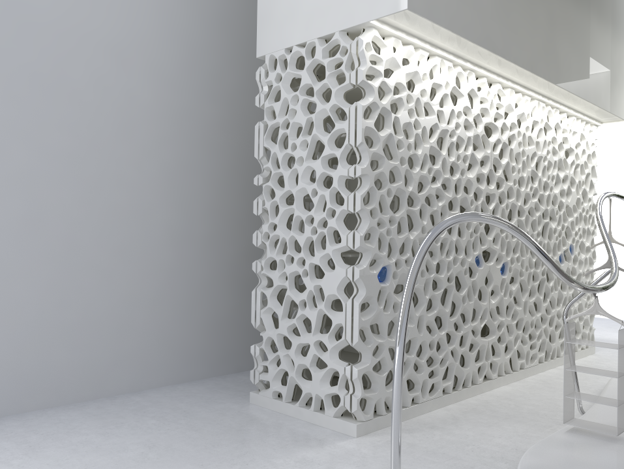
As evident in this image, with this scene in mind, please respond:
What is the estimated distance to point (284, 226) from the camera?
196 inches

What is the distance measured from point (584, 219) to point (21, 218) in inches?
264

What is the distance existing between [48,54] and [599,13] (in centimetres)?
604

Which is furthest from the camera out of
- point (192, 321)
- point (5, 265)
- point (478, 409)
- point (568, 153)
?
point (568, 153)

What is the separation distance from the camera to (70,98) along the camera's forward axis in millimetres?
5062

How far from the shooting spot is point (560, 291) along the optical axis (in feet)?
23.1

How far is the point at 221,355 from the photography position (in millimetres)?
6222

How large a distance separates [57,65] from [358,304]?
3275 mm

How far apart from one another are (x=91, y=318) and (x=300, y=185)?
225 cm

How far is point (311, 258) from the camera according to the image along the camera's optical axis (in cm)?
472

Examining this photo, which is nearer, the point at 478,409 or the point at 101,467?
the point at 101,467

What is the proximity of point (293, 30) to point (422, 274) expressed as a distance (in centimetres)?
234

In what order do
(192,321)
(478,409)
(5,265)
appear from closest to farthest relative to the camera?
(5,265) → (478,409) → (192,321)

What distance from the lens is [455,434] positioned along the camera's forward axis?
443cm

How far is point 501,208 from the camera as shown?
5.95 metres

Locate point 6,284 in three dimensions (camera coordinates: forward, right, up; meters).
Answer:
(4.70, -2.48, -0.40)

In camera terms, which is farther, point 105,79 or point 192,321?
point 192,321

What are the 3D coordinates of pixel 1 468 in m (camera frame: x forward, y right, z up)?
(3.65, -1.96, -1.47)

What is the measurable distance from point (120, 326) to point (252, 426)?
1692mm

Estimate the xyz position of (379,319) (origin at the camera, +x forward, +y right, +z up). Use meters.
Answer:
(4.56, 0.54, -0.67)

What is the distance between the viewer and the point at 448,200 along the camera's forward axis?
5215 mm

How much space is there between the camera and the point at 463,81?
17.8 ft
